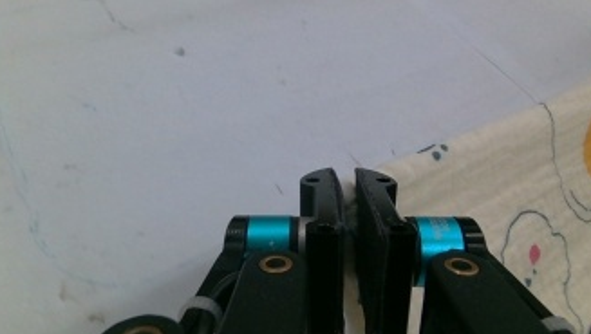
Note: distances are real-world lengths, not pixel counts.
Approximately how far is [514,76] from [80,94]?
0.264 meters

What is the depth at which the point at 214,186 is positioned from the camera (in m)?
0.171

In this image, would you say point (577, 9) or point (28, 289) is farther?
point (577, 9)

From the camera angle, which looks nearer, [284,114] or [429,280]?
[429,280]

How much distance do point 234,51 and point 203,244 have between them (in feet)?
0.400

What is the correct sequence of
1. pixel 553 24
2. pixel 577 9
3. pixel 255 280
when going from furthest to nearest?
pixel 577 9
pixel 553 24
pixel 255 280

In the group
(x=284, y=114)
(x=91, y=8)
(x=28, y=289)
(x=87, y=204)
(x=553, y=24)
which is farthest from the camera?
(x=553, y=24)

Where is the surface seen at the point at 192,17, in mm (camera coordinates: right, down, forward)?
(-62, -90, 242)

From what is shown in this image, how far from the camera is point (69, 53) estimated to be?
205 millimetres

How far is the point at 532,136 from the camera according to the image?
16.9 cm

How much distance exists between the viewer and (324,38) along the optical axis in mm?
252

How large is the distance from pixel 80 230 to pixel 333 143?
0.118m

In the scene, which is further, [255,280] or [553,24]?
[553,24]

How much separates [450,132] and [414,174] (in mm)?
101

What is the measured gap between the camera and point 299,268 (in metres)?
0.068

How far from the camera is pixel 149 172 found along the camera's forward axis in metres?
0.169

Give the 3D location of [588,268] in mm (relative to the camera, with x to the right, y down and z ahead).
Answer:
(133, 46, 171)

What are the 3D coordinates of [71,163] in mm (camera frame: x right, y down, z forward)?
(-93, -1, 166)

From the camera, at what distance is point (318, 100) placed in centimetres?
21.6

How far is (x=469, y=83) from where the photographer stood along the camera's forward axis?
0.251 metres

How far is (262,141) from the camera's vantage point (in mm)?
191

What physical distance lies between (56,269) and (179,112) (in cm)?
8.8

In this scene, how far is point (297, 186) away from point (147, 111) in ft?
0.265
